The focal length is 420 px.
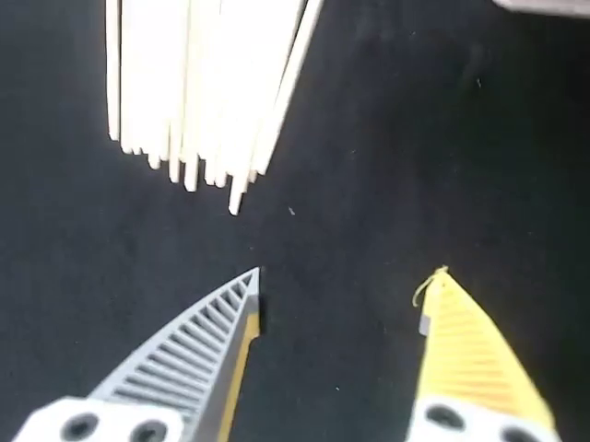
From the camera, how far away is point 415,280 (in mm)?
237

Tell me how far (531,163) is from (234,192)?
0.511 ft

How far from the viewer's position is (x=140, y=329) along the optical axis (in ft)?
0.878

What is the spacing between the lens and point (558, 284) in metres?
0.227

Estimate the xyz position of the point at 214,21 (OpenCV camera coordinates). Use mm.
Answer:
(-36, -98, 213)

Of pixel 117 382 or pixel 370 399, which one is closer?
pixel 117 382

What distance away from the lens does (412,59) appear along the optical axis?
0.209 m

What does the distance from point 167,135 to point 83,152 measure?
0.174 feet

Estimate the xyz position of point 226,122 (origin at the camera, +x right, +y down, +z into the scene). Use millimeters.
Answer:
(-32, -51, 226)

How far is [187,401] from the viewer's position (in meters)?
0.082

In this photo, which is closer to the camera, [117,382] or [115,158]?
[117,382]

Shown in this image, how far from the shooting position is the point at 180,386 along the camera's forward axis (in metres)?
0.085

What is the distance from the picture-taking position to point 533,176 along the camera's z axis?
21.5cm

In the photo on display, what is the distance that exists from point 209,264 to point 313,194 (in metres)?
0.076

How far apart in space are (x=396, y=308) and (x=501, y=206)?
79 millimetres

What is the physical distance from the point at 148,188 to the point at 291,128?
9.0cm

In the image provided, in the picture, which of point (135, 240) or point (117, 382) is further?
point (135, 240)

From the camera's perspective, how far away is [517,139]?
0.211 metres

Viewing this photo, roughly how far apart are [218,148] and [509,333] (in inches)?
7.61

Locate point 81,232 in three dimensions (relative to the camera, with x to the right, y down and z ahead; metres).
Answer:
(-0.124, 0.010, 0.256)

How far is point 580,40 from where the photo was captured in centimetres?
19.7
